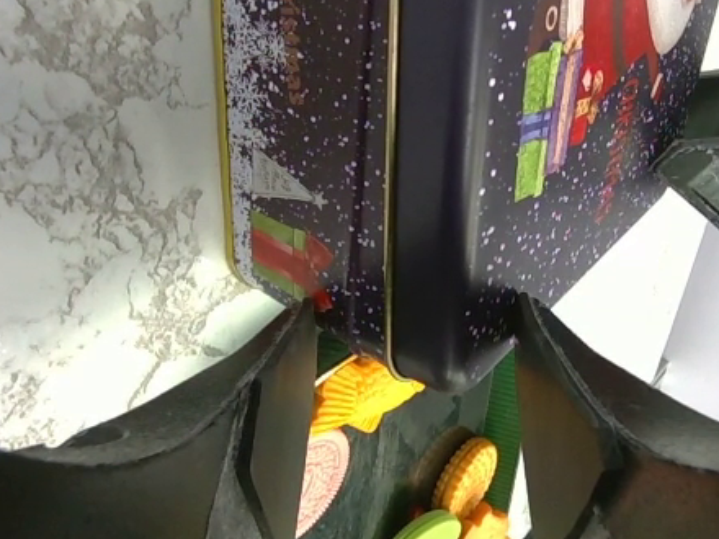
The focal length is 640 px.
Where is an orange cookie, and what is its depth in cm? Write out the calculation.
Pixel: (466, 479)
Edges: (450, 510), (485, 440)
Size in pixels = √((485 − 450)² + (510 − 440)²) = 78 px
True size ≈ 3.8 cm
Depth = focal length × true size / size in pixels = 640 × 3.8 / 78 = 31.2 cm
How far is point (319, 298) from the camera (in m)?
0.142
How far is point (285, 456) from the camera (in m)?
0.106
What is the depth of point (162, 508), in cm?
5.7
